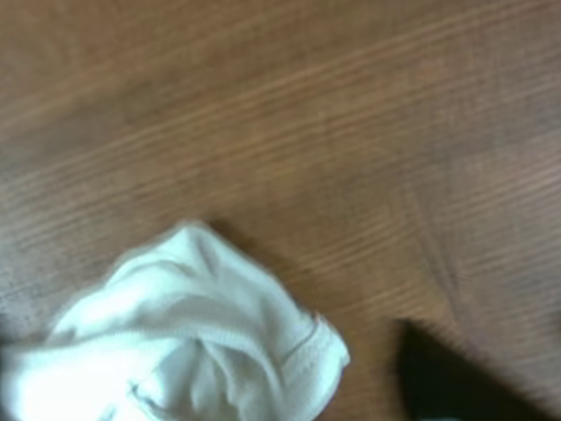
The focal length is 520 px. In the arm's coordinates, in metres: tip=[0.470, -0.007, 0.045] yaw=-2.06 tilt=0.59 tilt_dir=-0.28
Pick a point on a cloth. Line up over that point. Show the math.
Cloth: at (185, 354)
Spot straight below the gripper: (235, 299)
Error right in the picture ≈ -0.014 m
Error up in the picture ≈ -0.016 m
Picture right, in the arm's axes = (cos(yaw), sin(yaw)) = (cos(-2.06), sin(-2.06)) = (-0.470, -0.883)
Picture up, in the arm's axes = (-sin(yaw), cos(yaw)) = (0.883, -0.470)
Move = error right × picture right + error up × picture up = -0.014 × (-0.470, -0.883) + (-0.016) × (0.883, -0.470) = (-0.008, 0.020) m
Goal = tip + move = (0.470, -0.007) + (-0.008, 0.020) = (0.462, 0.013) m
Length of the move = √((-0.008)² + 0.020²) = 0.022 m
Lined up to begin with (within 0.02 m)? 0.022 ≥ 0.02, so no
